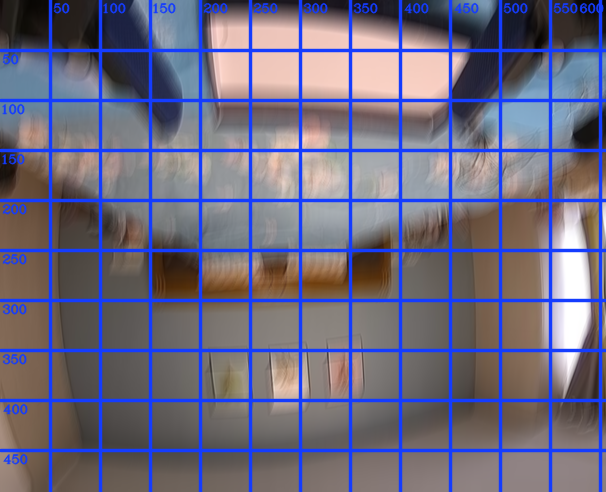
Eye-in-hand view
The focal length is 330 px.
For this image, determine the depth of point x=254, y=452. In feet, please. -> 7.5 feet
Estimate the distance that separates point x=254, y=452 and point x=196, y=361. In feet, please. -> 3.0 feet
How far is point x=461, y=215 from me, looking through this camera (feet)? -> 9.2 feet
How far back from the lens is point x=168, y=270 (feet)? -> 7.2 feet
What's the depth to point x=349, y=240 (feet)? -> 6.9 feet
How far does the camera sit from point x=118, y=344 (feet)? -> 7.0 feet
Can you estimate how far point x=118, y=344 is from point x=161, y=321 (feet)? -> 1.4 feet
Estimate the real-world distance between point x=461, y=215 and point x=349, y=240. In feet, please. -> 4.5 feet
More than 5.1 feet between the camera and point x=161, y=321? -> yes
